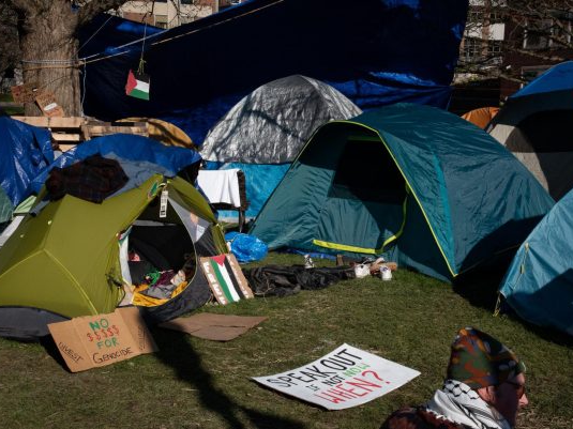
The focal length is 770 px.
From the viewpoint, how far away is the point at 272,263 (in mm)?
8219

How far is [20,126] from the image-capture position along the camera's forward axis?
9754mm

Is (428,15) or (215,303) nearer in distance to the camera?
(215,303)

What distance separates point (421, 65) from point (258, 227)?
652 centimetres

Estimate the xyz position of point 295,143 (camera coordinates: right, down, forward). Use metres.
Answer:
(0.12, -0.98, 10.75)

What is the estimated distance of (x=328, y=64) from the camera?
14.1 m

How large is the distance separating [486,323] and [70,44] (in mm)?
7071

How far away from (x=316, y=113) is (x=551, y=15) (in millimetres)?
5211

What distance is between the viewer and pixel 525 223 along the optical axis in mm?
7933

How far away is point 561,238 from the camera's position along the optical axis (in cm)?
617

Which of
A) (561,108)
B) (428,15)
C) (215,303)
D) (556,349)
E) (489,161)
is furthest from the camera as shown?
(428,15)

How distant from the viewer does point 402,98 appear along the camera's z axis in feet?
46.5

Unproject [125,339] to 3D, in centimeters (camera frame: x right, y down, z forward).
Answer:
(-112, 88, 542)

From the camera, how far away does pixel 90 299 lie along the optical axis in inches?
220

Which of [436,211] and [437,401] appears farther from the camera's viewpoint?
[436,211]

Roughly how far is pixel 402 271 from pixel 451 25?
738cm

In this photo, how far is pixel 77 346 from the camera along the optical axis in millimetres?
5177

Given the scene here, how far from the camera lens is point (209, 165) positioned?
36.1 ft

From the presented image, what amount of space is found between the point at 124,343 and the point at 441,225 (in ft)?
11.3

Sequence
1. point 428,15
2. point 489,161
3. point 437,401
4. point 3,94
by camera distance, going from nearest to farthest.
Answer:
point 437,401 < point 489,161 < point 428,15 < point 3,94

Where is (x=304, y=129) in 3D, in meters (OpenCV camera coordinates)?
(0.25, -1.17, 10.73)

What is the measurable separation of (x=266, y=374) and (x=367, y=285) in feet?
8.04

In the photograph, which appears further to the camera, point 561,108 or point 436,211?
point 561,108
